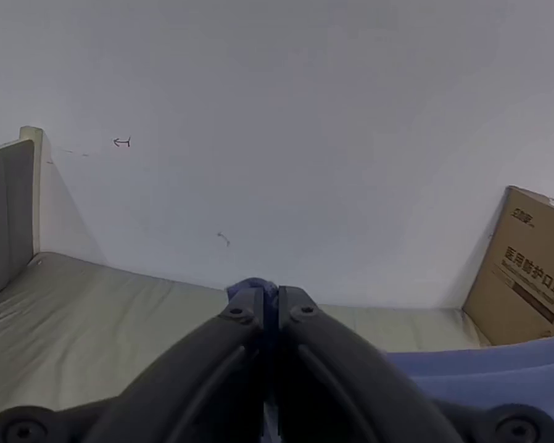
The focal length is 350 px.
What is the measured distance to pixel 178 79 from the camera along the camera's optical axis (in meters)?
0.85

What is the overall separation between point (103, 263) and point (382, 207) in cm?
88.1

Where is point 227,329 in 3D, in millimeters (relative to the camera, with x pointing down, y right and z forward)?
(29, -13, 91)

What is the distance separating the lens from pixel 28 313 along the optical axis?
0.71 meters

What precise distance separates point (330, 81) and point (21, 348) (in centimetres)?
101.1

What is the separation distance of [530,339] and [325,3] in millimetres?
1169

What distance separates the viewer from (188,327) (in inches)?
34.41

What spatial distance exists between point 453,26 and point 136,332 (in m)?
1.21

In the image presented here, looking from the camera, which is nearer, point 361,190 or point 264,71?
point 264,71

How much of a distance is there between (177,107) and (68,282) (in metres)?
0.59

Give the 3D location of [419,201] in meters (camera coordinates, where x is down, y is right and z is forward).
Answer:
(-0.051, 0.449, 1.057)

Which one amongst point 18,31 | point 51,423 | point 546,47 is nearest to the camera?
point 51,423

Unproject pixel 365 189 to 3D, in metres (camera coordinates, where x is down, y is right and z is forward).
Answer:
(-0.091, 0.263, 1.020)

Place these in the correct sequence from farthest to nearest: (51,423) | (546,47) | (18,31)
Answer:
(546,47) > (18,31) > (51,423)

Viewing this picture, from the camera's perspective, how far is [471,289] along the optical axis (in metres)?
1.22

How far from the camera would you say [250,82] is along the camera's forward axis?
34.28 inches

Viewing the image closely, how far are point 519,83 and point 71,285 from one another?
1.52 m

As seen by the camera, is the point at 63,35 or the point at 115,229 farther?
the point at 115,229

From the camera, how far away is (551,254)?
862 mm

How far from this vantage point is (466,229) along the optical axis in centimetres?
112.2

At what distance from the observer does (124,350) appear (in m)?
0.73

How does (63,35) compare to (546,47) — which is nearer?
(63,35)

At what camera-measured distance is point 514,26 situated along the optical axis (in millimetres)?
852
